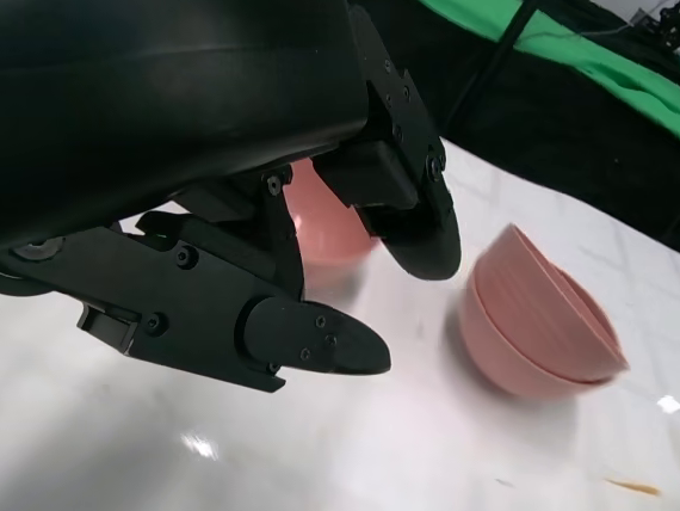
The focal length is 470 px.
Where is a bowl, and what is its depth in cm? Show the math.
Location: (494, 355)
Opposite edges: (458, 307), (571, 396)
Apparent size = sqrt((571 - 458)^2 + (396 - 307)^2) = 144 px
Real size ≈ 8.8 cm
Distance = focal length * real size / apparent size = 470 * 8.8 / 144 = 28.7 cm
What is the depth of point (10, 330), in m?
0.227
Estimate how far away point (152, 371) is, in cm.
24.3
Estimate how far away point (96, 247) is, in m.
0.077
